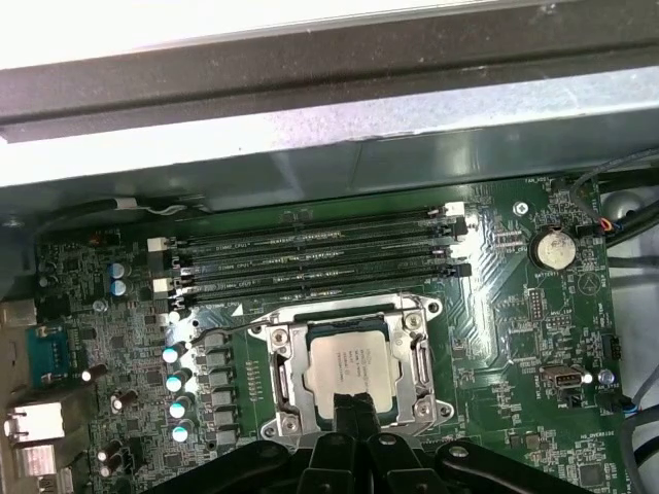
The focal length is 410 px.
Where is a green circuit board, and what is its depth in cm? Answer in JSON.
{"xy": [494, 340], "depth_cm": 21.6}
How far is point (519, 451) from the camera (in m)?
0.216
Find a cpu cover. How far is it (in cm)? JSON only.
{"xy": [290, 379], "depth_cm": 20.9}
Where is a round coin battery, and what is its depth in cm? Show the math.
Position in the image: (552, 247)
Opposite edges: (552, 227), (552, 270)
Size in the image = 270 - 227 = 43 px
Physical size ≈ 2.2 cm
Distance = focal length × physical size / size in the image = 410 × 2.2 / 43 = 21.0 cm
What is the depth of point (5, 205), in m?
0.141
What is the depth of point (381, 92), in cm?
6.6
